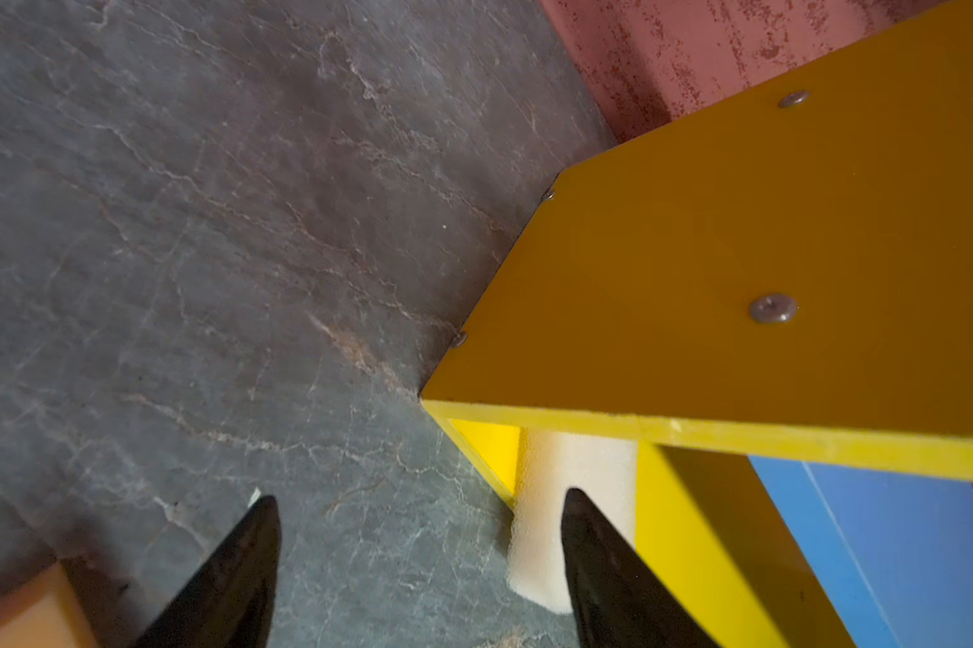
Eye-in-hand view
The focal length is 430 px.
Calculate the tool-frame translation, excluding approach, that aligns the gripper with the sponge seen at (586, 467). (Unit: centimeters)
Right by 7.7 centimeters, down by 7.7 centimeters

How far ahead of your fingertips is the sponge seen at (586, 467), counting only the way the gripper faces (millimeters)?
About 77 millimeters

